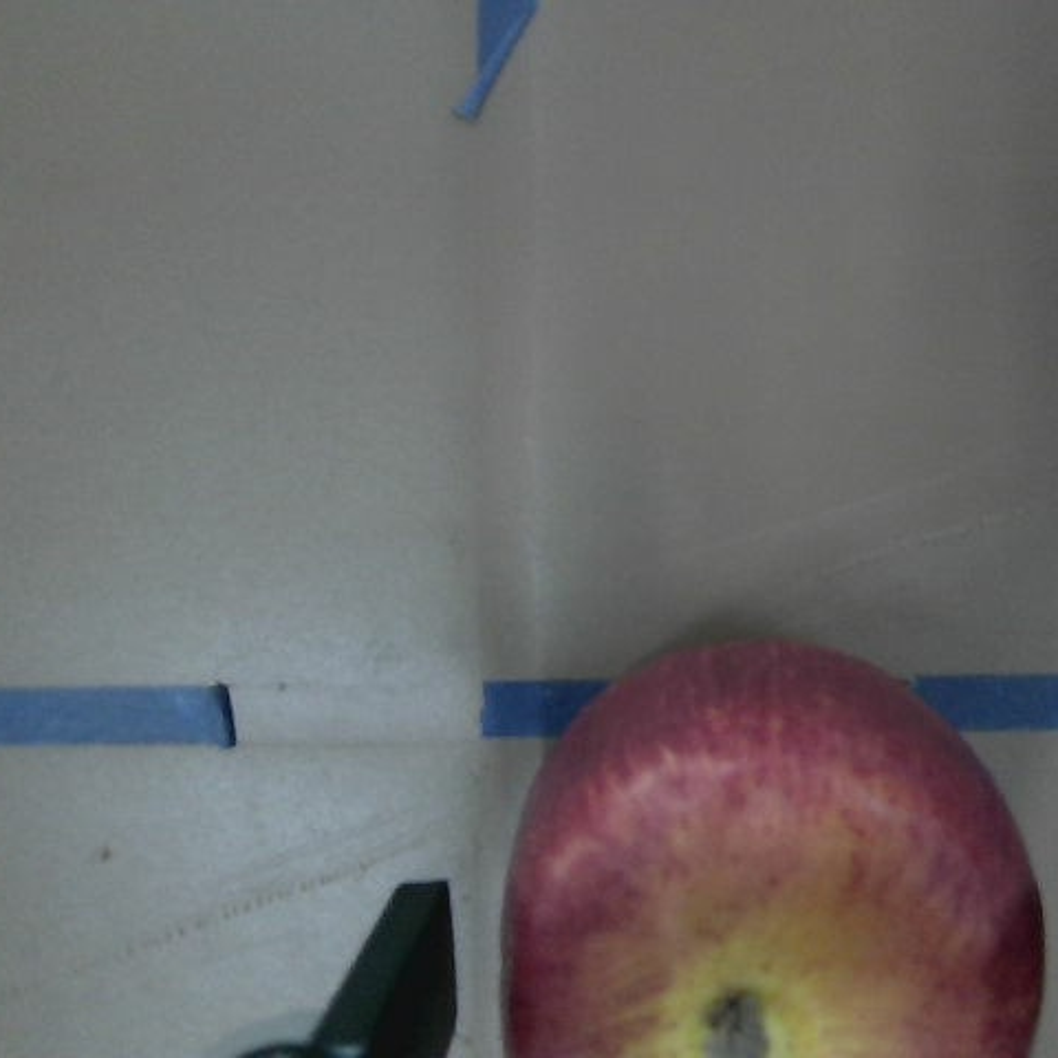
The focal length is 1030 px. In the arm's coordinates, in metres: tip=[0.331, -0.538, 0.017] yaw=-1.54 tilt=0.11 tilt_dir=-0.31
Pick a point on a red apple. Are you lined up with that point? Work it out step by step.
Red apple: at (770, 862)
Where the gripper would land: (756, 897)
Offset right in the picture ≈ -0.003 m
Offset up in the picture ≈ 0.020 m
Picture right, in the arm's axes = (cos(yaw), sin(yaw)) = (cos(-1.54), sin(-1.54)) = (0.031, -1.000)
Picture up, in the arm's axes = (-sin(yaw), cos(yaw)) = (1.000, 0.031)
Move = offset right * picture right + offset up * picture up = -0.003 * (0.031, -1.000) + 0.020 * (1.000, 0.031) = (0.020, 0.004) m
New position = tip + move = (0.331, -0.538) + (0.020, 0.004) = (0.351, -0.534) m
Distance to move = sqrt(0.020^2 + 0.004^2) = 0.02040 m
Lined up (within 0.02 m)? 0.02040 >= 0.02, so no
